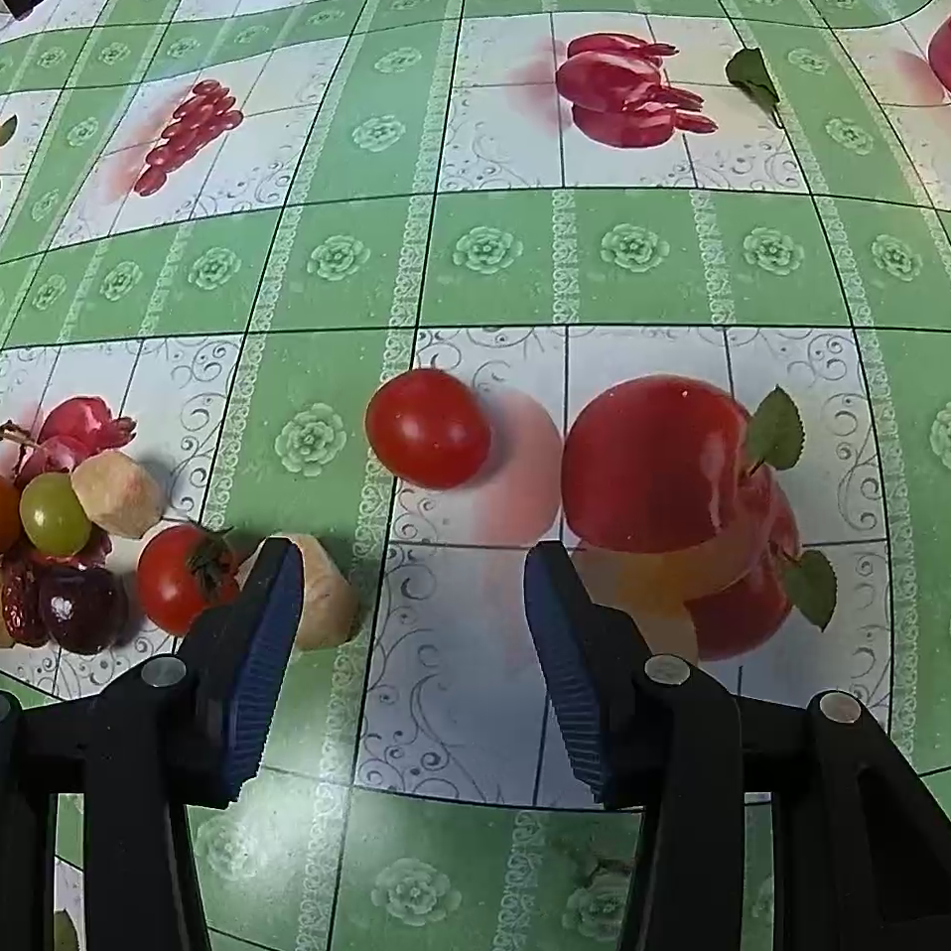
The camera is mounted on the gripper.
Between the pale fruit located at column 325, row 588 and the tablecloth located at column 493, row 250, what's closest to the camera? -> pale fruit
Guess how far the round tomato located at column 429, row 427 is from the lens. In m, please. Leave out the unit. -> 0.149
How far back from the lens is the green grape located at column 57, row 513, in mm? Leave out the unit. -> 169
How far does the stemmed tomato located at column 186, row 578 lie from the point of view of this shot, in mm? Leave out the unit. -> 138
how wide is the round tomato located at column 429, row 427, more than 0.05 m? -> No.
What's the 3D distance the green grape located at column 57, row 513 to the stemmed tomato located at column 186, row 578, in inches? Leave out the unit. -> 2.6
